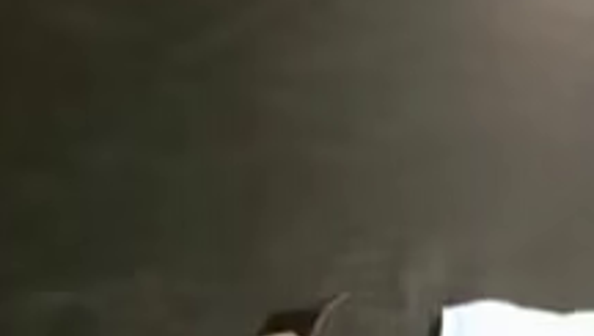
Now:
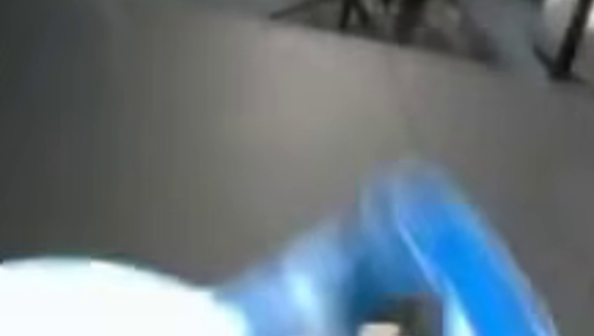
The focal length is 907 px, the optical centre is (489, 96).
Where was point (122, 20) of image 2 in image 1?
out of view
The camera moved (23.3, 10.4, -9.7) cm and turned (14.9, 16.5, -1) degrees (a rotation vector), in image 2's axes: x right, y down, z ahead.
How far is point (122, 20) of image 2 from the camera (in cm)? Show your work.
Same point in image 1: out of view, so can't triangulate
Depth ≈ 52.1 cm
